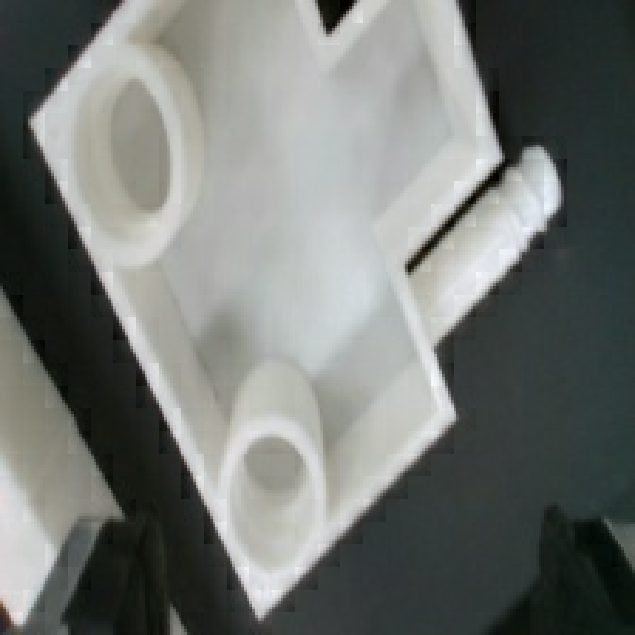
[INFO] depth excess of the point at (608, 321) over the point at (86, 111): 1.7 in
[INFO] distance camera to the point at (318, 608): 6.9 in
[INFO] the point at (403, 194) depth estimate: 5.7 in
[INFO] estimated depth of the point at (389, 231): 5.3 in
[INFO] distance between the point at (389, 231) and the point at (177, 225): 2.4 in
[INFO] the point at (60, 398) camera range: 6.1 in
